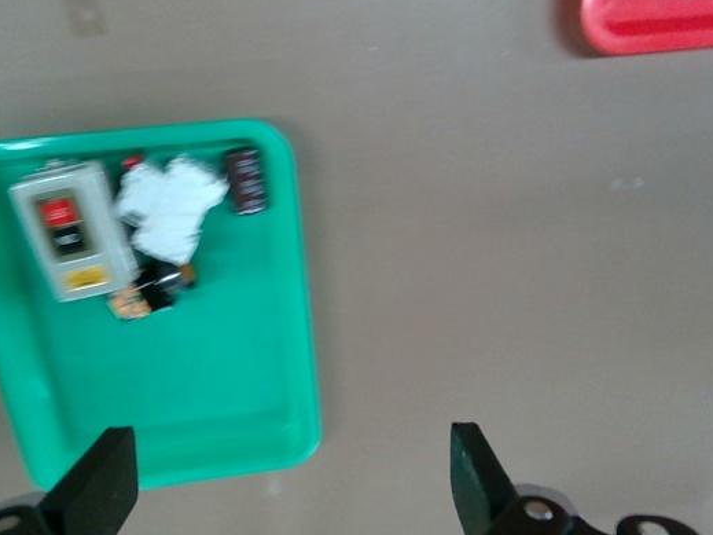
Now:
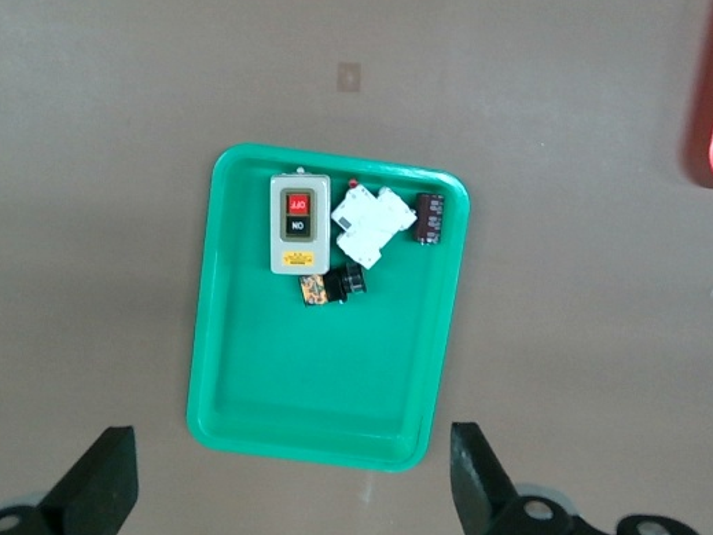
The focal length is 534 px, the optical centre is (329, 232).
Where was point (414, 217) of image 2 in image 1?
[225, 187]
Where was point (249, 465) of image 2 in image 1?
hidden
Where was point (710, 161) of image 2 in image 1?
[587, 25]
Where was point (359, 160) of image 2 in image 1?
[132, 129]
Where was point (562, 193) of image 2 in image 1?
[413, 106]
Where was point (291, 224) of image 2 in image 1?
[61, 239]
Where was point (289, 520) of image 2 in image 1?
[197, 531]
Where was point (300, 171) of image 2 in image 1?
[53, 164]
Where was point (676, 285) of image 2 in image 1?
[571, 184]
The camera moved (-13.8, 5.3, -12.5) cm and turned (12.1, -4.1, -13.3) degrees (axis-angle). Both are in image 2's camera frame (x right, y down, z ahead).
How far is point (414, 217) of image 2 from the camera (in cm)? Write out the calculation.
In image 1: (225, 187)
Lens distortion: small
Corrected for the turn = (225, 187) rotated by (-12.1, 4.1, 13.3) degrees = (264, 281)
Shift in x = 264 - 414 = -150 px
Pixels from centre = 264 - 329 = -65 px
Depth = (focal length * move right - pixels from centre * move ahead) / shift = (534 * (-13.8) - (-65) * (-12.5)) / (-150) = (-7369.2 - 812.5) / (-150) = -8181.7 / (-150) = 54.5 cm
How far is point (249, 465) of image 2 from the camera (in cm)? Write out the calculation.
In image 1: hidden, so can't triangulate
Estimated depth ~ 61.2 cm
